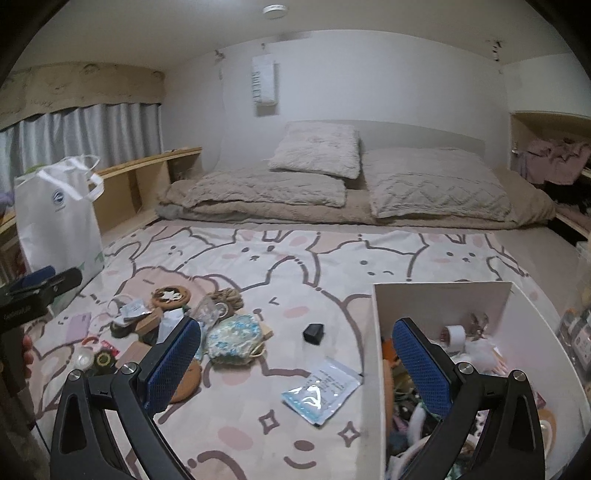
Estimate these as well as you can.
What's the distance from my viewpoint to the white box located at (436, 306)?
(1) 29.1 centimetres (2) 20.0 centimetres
1

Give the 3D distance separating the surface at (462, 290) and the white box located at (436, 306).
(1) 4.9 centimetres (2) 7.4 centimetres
1

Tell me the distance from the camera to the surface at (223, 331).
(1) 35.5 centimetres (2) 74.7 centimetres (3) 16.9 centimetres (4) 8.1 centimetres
1

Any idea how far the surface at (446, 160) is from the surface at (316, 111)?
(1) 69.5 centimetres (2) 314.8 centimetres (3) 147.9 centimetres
1

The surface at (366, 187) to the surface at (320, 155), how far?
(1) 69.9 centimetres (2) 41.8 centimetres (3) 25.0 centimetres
3

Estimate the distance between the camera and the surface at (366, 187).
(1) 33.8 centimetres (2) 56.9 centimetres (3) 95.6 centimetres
3

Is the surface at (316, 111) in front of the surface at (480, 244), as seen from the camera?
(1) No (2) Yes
1

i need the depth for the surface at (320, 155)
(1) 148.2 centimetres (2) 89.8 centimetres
2

